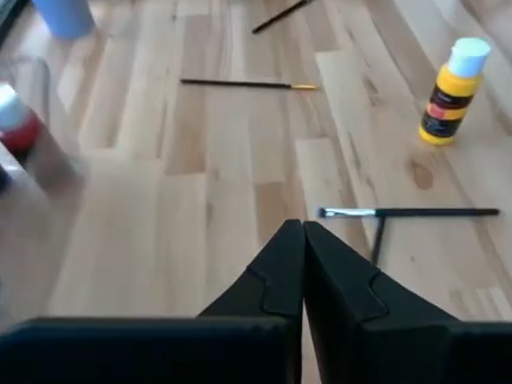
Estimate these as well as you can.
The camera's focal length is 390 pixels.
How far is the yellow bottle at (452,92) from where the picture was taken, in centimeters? 32.5 cm
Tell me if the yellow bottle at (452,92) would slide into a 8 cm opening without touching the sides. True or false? True
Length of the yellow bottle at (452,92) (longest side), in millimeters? 99 mm
